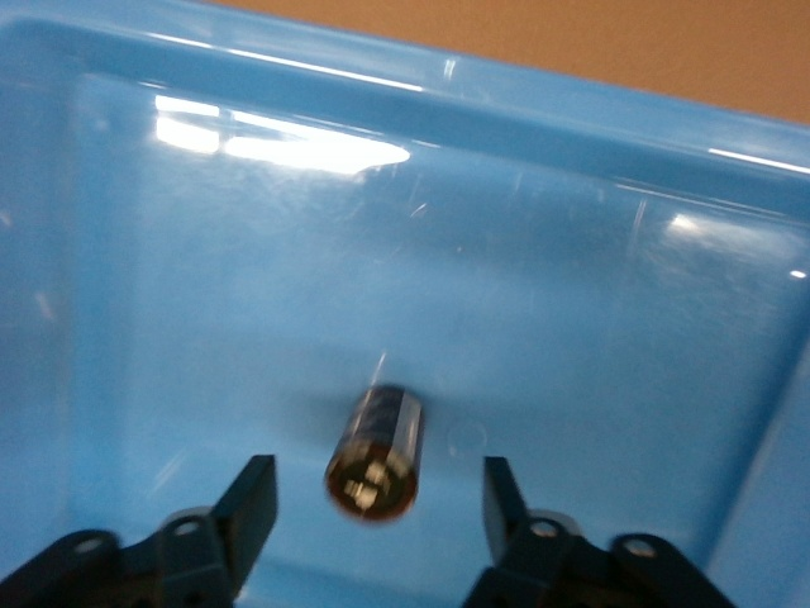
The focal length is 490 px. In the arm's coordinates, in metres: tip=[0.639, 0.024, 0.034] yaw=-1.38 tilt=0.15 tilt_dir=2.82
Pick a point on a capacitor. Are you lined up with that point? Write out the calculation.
Capacitor: pixel (373, 454)
Where the gripper would land: (378, 495)
Error right in the image ≈ 0.001 m
Error up in the image ≈ 0.021 m
Image right, in the arm's axes = (cos(yaw), sin(yaw)) = (cos(-1.38), sin(-1.38)) = (0.190, -0.982)
Image up, in the arm's axes = (-sin(yaw), cos(yaw)) = (0.982, 0.190)
Move = error right × image right + error up × image up = 0.001 × (0.190, -0.982) + 0.021 × (0.982, 0.190) = (0.021, 0.003) m
New position = tip + move = (0.639, 0.024) + (0.021, 0.003) = (0.660, 0.027) m
Distance to move = √(0.021² + 0.003²) = 0.021 m
Lined up (within 0.02 m)? 0.021 ≥ 0.02, so no
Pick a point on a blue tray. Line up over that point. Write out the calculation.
Blue tray: pixel (570, 253)
Where the gripper would land: (378, 495)
Error right in the image ≈ 0.068 m
Error up in the image ≈ 0.077 m
Image right, in the arm's axes = (cos(yaw), sin(yaw)) = (cos(-1.38), sin(-1.38)) = (0.190, -0.982)
Image up, in the arm's axes = (-sin(yaw), cos(yaw)) = (0.982, 0.190)
Move = error right × image right + error up × image up = 0.068 × (0.190, -0.982) + 0.077 × (0.982, 0.190) = (0.089, -0.052) m
New position = tip + move = (0.639, 0.024) + (0.089, -0.052) = (0.728, -0.028) m
Distance to move = √(0.089² + (-0.052)²) = 0.103 m
Lined up before moving (within 0.02 m)? 0.103 ≥ 0.02, so no
